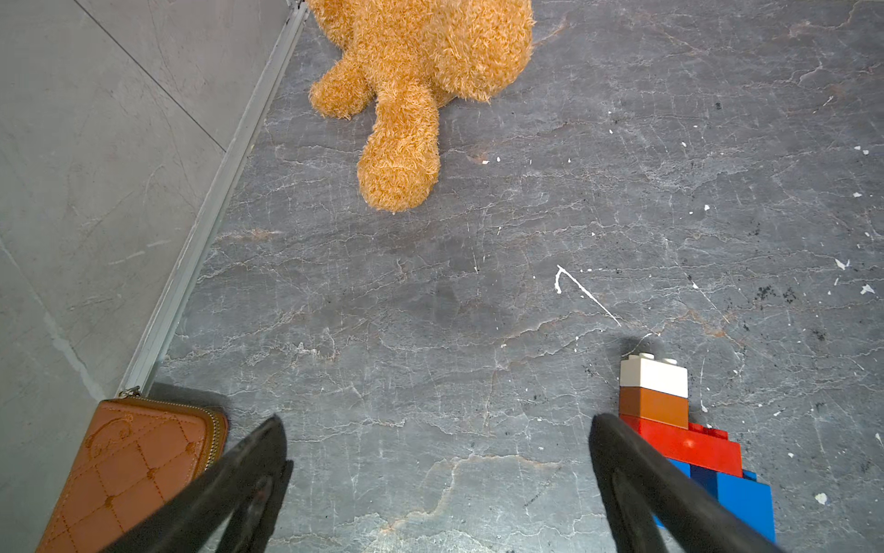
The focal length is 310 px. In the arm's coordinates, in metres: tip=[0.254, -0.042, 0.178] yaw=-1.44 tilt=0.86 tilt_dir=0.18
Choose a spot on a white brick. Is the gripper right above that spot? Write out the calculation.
White brick: pixel (653, 377)
Where the gripper would land: (453, 416)
Offset right in the picture ≈ 0.143 m
Offset up in the picture ≈ 0.025 m
Picture right, in the arm's axes = (cos(yaw), sin(yaw)) = (cos(-1.44), sin(-1.44)) = (0.130, -0.991)
Picture up, in the arm's axes = (-sin(yaw), cos(yaw)) = (0.991, 0.130)
Move = offset right × picture right + offset up × picture up = 0.143 × (0.130, -0.991) + 0.025 × (0.991, 0.130) = (0.043, -0.138) m
Goal = tip + move = (0.254, -0.042) + (0.043, -0.138) = (0.297, -0.180) m
Length of the move = √(0.043² + (-0.138)²) = 0.145 m
Lined up (within 0.02 m)? 0.145 ≥ 0.02, so no
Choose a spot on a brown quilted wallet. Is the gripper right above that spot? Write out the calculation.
Brown quilted wallet: pixel (125, 474)
Where the gripper would land: (453, 416)
Offset right in the picture ≈ -0.238 m
Offset up in the picture ≈ -0.033 m
Picture right, in the arm's axes = (cos(yaw), sin(yaw)) = (cos(-1.44), sin(-1.44)) = (0.130, -0.991)
Picture up, in the arm's axes = (-sin(yaw), cos(yaw)) = (0.991, 0.130)
Move = offset right × picture right + offset up × picture up = -0.238 × (0.130, -0.991) + (-0.033) × (0.991, 0.130) = (-0.064, 0.232) m
Goal = tip + move = (0.254, -0.042) + (-0.064, 0.232) = (0.190, 0.190) m
Length of the move = √((-0.064)² + 0.232²) = 0.241 m
Lined up (within 0.02 m)? 0.241 ≥ 0.02, so no
